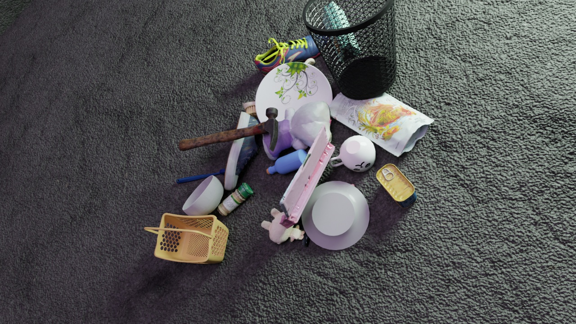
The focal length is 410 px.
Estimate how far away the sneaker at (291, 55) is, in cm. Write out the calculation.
Opposite edges: (254, 60), (314, 41)
Physical size across the line of sight ≈ 19.4 cm
Apparent size = sqrt((314 - 254)^2 + (60 - 41)^2) = 63 px
Depth = focal length * physical size / apparent size = 410 * 19.4 / 63 = 126.3 cm
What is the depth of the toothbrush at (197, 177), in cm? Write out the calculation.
Opposite edges: (176, 182), (225, 171)
Physical size across the line of sight ≈ 15.5 cm
Apparent size = sqrt((225 - 176)^2 + (182 - 171)^2) = 50 px
Depth = focal length * physical size / apparent size = 410 * 15.5 / 50 = 127.1 cm
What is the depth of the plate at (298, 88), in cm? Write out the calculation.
Opposite edges: (255, 108), (329, 82)
Physical size across the line of sight ≈ 22.9 cm
Apparent size = sqrt((329 - 255)^2 + (108 - 82)^2) = 78 px
Depth = focal length * physical size / apparent size = 410 * 22.9 / 78 = 120.4 cm
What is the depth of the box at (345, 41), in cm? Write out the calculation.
Opposite edges: (328, 3), (352, 58)
Physical size across the line of sight ≈ 17.9 cm
Apparent size = sqrt((352 - 328)^2 + (58 - 3)^2) = 60 px
Depth = focal length * physical size / apparent size = 410 * 17.9 / 60 = 122.3 cm
